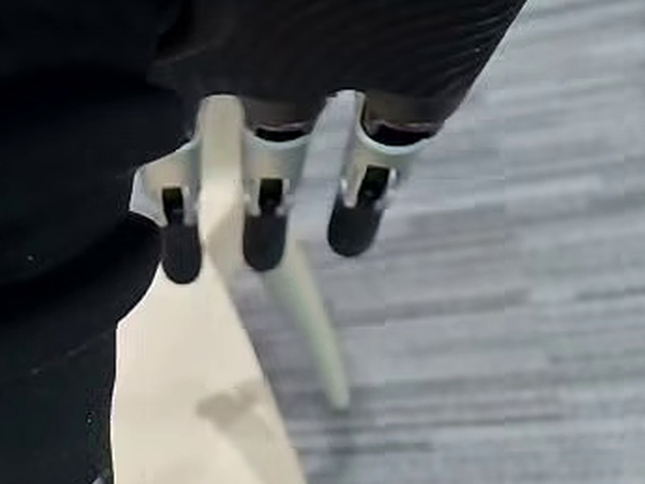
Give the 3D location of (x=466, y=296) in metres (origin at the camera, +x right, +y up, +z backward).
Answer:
(0.180, -0.072, -0.747)

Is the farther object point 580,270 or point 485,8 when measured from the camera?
point 580,270

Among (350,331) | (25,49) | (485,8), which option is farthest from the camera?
(350,331)

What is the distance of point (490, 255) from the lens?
78.5 cm

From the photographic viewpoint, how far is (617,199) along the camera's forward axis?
821 millimetres

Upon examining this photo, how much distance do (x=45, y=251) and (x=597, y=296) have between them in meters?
0.759

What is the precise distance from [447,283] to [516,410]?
0.624 feet

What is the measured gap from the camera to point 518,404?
642mm

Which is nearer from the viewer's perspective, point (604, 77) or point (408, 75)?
point (408, 75)

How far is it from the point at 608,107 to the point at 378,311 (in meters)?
0.483

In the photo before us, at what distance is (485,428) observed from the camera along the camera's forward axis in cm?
62.8

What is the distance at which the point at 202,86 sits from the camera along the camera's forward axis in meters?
0.076

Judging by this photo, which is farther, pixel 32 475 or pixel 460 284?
pixel 460 284

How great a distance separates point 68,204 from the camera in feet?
0.175

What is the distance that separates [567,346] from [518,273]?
0.116 metres

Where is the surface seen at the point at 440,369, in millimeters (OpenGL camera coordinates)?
(138, -152, -682)

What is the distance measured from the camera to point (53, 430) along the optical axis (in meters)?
0.060

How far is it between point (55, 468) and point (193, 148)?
0.289 feet

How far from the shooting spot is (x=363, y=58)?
0.256ft

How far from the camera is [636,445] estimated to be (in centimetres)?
59.6

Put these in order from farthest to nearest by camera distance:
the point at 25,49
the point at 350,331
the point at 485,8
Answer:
the point at 350,331 > the point at 485,8 > the point at 25,49

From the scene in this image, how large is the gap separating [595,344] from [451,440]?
0.657 feet

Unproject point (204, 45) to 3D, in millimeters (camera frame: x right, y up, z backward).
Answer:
(-14, 22, -67)
